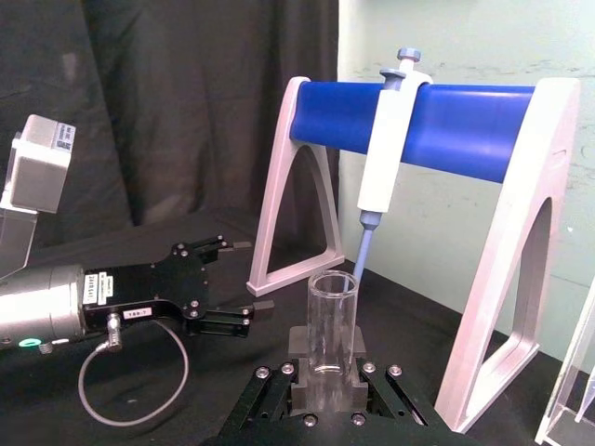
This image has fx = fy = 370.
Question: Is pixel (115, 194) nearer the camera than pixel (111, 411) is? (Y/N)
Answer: N

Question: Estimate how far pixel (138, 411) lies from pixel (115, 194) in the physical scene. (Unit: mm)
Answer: Pixel (115, 194) and pixel (138, 411) sit about 448 mm from each other.

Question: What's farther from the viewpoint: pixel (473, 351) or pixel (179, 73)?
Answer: When pixel (473, 351) and pixel (179, 73) are compared by camera distance, the farther is pixel (179, 73).

